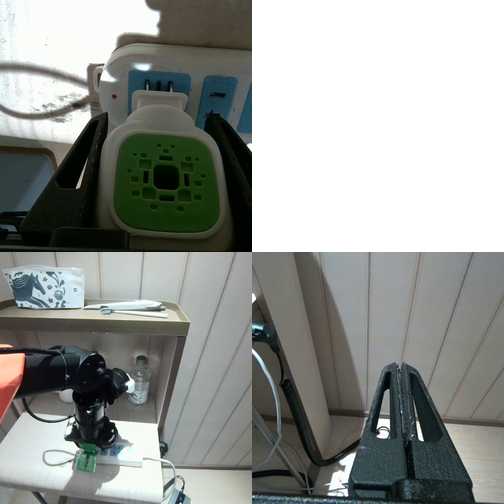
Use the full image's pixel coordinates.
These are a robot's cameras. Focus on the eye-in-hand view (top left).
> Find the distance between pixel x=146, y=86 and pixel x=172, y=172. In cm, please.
6.7 centimetres
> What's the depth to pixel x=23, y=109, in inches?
7.7 inches
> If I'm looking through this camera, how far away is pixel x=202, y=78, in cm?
13.2 centimetres
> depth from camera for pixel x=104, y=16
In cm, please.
14.1 centimetres
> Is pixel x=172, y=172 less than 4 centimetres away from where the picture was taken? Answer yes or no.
No
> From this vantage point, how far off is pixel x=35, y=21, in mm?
152 millimetres
